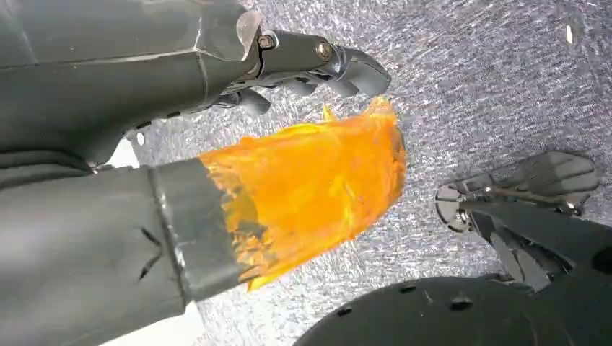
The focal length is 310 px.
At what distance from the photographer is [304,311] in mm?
876

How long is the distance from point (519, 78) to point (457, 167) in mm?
165

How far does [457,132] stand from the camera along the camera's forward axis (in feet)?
1.742

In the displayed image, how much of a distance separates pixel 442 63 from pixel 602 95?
21.3cm

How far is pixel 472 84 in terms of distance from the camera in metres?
0.499

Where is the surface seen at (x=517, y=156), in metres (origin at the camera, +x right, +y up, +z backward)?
(0.332, 0.030, -0.487)

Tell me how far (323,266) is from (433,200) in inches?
13.31

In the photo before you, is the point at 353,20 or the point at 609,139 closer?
the point at 609,139

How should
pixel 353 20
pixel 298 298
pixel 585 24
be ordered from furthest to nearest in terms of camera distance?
1. pixel 298 298
2. pixel 353 20
3. pixel 585 24

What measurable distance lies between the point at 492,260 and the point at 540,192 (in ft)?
0.504

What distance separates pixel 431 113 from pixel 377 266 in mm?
355

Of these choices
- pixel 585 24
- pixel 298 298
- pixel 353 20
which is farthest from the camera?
pixel 298 298

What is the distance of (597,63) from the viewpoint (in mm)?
400

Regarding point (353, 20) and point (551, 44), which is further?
point (353, 20)

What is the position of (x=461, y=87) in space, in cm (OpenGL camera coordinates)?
(25.6, 14.3, -50.9)

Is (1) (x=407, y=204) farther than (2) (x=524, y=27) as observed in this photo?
Yes

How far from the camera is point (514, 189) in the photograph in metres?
0.492

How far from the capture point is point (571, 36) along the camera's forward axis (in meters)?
0.408

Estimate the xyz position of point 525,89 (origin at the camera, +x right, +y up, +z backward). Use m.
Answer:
(0.324, 0.127, -0.457)

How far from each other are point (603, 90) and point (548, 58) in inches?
3.04

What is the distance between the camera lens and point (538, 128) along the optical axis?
1.516 feet

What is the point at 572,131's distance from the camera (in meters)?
0.438

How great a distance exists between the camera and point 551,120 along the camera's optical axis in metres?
0.449
